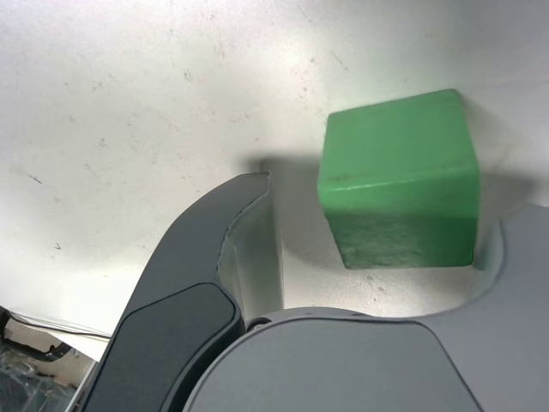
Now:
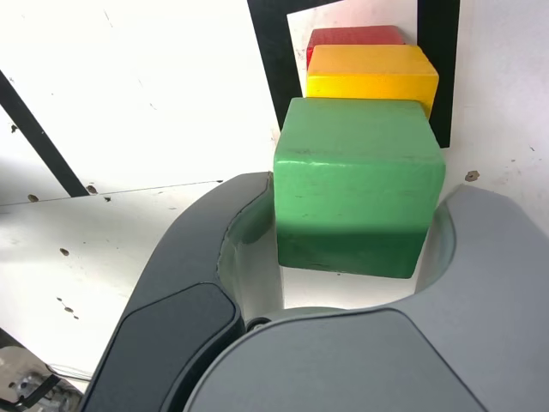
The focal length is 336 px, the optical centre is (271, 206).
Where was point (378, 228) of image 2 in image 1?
moved
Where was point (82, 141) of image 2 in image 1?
out of view
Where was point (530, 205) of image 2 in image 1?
out of view
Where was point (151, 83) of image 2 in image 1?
out of view
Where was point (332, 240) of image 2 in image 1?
moved
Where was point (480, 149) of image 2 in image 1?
out of view
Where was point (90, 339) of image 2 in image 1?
[30, 270]
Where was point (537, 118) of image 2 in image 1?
out of view
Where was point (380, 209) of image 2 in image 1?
moved
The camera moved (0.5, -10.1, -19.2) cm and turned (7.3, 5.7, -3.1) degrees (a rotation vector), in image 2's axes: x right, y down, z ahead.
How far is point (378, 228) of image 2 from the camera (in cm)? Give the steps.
Match in image 1: it moved, so can't triangulate
Depth ≈ 9.1 cm
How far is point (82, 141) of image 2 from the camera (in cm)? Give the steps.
Match in image 1: out of view, so can't triangulate
Depth ≈ 24.0 cm
